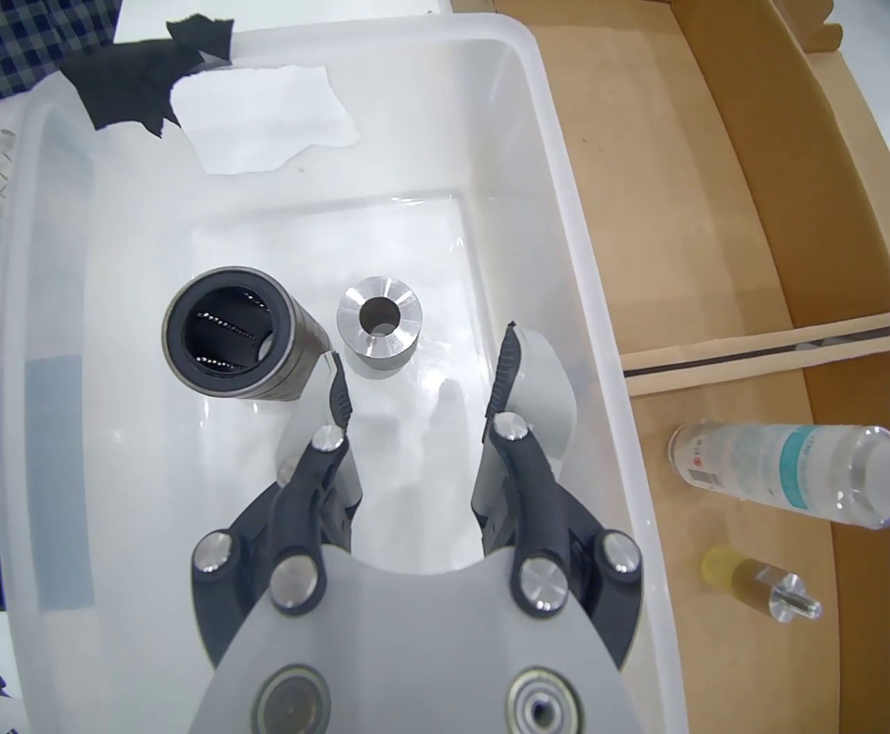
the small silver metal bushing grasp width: 4.1 centimeters
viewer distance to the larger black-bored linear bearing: 14.9 centimeters
